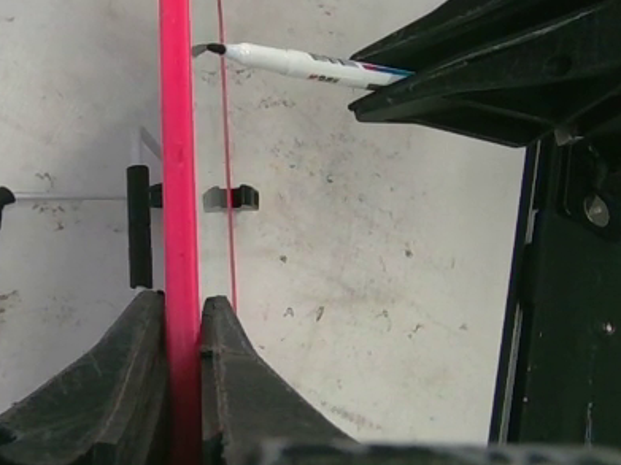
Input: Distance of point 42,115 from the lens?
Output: 41.0 cm
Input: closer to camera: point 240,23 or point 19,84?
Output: point 19,84
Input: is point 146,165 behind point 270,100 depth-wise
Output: no
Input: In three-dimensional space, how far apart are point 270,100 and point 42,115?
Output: 17.0 cm
